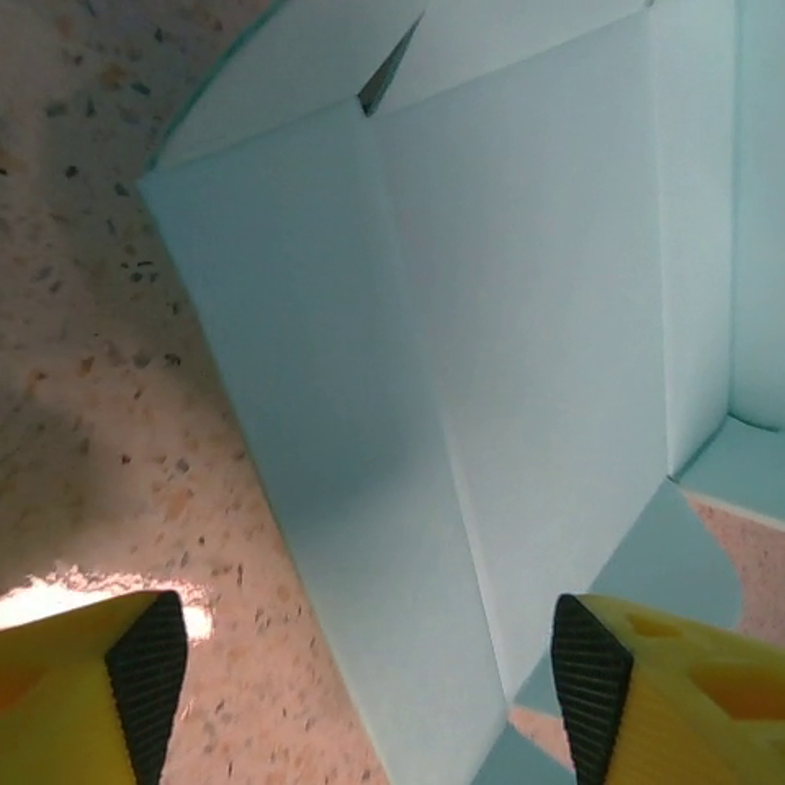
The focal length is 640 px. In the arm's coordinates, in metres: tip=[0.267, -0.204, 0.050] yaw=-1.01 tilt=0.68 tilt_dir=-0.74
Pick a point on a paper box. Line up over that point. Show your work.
Paper box: pixel (496, 246)
Going straight down, the gripper lands at: (249, 524)
Offset right in the picture ≈ 0.055 m
Offset up in the picture ≈ 0.049 m
Picture right, in the arm's axes = (cos(yaw), sin(yaw)) = (cos(-1.01), sin(-1.01)) = (0.532, -0.847)
Picture up, in the arm's axes = (-sin(yaw), cos(yaw)) = (0.847, 0.532)
Move = offset right · picture right + offset up · picture up = 0.055 · (0.532, -0.847) + 0.049 · (0.847, 0.532) = (0.071, -0.021) m
New position = tip + move = (0.267, -0.204) + (0.071, -0.021) = (0.338, -0.225) m
Distance to move = √(0.071² + (-0.021)²) = 0.074 m
Lined up before moving (within 0.02 m)? 0.074 ≥ 0.02, so no
